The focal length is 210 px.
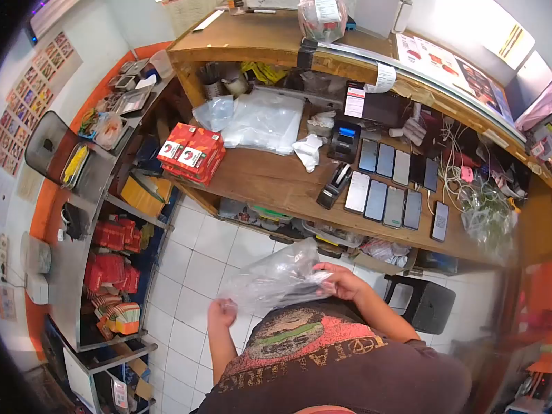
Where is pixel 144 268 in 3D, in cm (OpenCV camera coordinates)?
(-109.9, 51.0, 146.7)

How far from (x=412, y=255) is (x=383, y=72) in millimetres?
1073

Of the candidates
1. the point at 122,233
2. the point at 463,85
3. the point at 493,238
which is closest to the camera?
the point at 463,85

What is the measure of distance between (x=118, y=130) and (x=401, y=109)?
4.684ft

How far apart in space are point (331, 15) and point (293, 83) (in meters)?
0.520

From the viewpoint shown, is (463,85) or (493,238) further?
(493,238)

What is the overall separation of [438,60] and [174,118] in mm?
1961

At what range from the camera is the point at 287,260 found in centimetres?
57.5

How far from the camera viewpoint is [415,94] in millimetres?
470

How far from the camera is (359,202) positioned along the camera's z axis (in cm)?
75.5

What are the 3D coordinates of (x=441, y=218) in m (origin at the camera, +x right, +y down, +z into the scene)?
(0.694, 0.053, 0.696)

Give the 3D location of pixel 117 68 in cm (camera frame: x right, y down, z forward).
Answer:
(-151.4, -123.7, 122.0)

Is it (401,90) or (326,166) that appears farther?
(326,166)

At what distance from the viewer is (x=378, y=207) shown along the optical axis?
73.9 centimetres

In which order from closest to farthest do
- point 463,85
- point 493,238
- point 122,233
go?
1. point 463,85
2. point 493,238
3. point 122,233

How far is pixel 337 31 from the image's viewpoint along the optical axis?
17.07 inches

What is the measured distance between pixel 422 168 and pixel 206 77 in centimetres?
108.0

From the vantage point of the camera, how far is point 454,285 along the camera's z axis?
4.032 ft

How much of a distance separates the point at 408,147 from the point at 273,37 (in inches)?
28.85

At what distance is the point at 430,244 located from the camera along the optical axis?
690mm

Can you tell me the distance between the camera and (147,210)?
56.20 inches

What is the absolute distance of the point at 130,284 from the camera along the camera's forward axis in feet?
4.342
